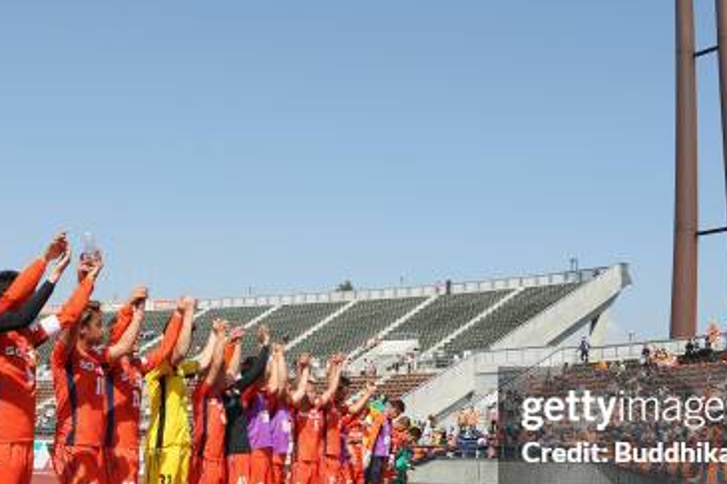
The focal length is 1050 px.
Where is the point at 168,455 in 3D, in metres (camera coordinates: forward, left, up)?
(7.66, 1.43, -1.56)

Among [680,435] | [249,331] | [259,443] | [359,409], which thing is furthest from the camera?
[249,331]

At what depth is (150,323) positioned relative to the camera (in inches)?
2340

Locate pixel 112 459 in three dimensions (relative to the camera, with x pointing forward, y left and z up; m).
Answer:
(6.63, 1.59, -1.38)

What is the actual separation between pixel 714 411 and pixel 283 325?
36723mm

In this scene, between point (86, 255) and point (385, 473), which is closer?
point (86, 255)

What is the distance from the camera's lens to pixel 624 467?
25.6 m

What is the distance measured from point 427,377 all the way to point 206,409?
110ft

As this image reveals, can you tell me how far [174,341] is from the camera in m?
7.45

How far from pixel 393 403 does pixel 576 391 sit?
12779 mm

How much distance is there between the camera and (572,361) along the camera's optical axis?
110 ft

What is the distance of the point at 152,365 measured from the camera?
24.7 ft

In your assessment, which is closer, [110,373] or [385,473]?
[110,373]

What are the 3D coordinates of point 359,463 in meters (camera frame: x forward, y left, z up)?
(14.32, 0.05, -3.05)

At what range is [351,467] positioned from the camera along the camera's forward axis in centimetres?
1370

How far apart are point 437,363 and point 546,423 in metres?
16.0

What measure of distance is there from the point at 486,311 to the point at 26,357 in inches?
1801

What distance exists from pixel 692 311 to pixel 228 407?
27835 mm

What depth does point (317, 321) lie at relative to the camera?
57.6 metres

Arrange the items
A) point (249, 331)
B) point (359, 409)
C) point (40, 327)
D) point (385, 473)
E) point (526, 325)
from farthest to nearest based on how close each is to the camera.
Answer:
point (249, 331)
point (526, 325)
point (385, 473)
point (359, 409)
point (40, 327)

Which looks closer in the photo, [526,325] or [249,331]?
[526,325]

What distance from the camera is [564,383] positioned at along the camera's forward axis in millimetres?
29297

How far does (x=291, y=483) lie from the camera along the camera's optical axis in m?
11.1
